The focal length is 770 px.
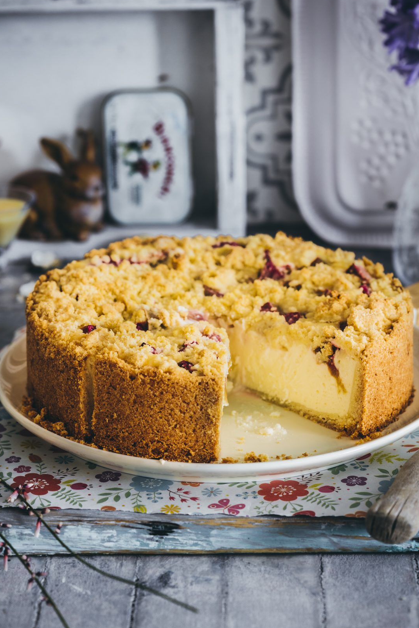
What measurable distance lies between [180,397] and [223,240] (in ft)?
2.76

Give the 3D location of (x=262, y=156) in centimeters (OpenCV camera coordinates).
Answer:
(24, -73, 354)

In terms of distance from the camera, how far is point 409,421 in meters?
1.88

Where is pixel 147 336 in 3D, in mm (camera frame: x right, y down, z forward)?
(-151, 53, 1870)

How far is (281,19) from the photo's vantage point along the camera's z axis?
10.9 ft

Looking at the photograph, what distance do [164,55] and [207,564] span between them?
2.42 meters

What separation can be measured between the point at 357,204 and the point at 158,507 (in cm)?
218

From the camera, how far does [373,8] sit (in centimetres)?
321

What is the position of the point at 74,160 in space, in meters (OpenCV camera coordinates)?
(-0.58, -0.66, 3.29)

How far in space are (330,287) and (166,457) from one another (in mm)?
703

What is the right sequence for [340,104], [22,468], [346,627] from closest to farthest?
[346,627] < [22,468] < [340,104]

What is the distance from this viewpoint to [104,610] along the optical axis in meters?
1.47

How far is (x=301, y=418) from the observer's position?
198 cm

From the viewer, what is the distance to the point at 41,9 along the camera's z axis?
311cm

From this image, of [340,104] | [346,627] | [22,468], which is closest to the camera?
[346,627]

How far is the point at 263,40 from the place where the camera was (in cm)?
334

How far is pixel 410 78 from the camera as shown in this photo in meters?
2.58

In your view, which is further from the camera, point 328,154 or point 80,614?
point 328,154

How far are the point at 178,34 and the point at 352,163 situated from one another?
95 cm

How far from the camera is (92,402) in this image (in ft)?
5.95

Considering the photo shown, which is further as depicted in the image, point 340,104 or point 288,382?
point 340,104

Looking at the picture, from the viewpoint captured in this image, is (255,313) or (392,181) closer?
(255,313)

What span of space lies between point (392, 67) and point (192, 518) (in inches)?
71.2
